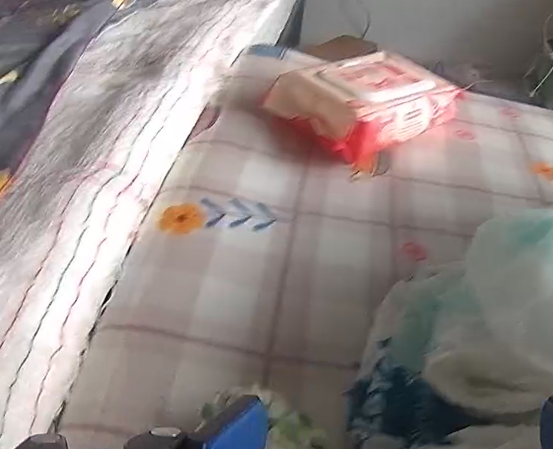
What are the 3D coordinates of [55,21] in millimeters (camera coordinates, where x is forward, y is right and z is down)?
(690, -318, -281)

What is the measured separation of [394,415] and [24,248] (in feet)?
0.750

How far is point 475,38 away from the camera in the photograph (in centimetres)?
189.9

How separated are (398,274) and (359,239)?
45 mm

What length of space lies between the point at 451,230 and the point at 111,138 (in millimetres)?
281

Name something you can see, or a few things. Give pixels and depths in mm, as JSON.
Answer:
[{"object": "white plastic bag", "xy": [516, 334], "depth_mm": 239}, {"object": "checked sheet", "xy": [279, 273], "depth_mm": 389}]

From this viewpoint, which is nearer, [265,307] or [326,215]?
[265,307]

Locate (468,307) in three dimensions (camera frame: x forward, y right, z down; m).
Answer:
(0.285, 0.104, 0.045)

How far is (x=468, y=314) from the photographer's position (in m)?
0.281

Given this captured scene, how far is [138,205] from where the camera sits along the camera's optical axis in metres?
0.373

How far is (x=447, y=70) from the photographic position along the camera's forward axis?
1.896 metres

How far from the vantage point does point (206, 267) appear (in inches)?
15.10

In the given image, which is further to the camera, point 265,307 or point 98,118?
point 98,118

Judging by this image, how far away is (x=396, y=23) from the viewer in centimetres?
192.3

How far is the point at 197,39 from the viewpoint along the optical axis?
1.919 ft

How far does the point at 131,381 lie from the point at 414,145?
36.9 cm

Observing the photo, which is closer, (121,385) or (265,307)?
(121,385)

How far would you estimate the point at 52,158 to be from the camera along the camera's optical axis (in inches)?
15.74
